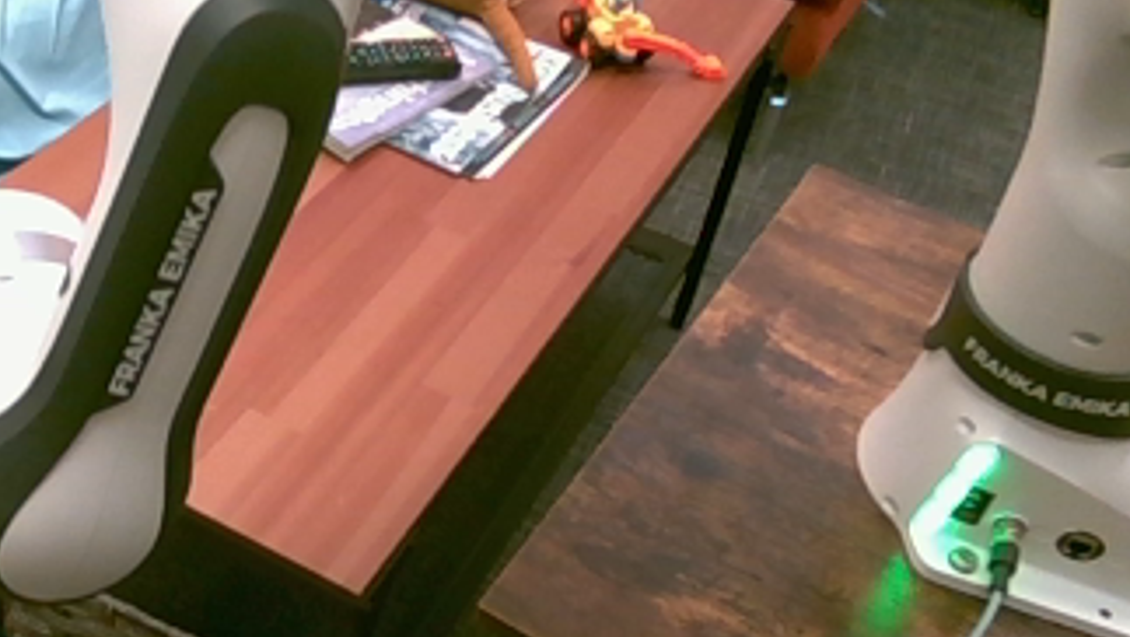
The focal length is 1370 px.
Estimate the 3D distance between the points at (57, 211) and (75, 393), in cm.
13.1
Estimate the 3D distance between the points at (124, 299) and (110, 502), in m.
0.080
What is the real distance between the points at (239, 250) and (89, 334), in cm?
5.8
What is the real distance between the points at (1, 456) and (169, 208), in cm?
11.0
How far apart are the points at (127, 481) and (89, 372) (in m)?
0.047
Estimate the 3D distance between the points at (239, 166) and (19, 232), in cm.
14.0
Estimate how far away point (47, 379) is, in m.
0.479
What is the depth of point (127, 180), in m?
0.450
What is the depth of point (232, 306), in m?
0.480
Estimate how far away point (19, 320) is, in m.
0.515
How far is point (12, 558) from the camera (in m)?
0.498
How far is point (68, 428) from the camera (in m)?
0.476
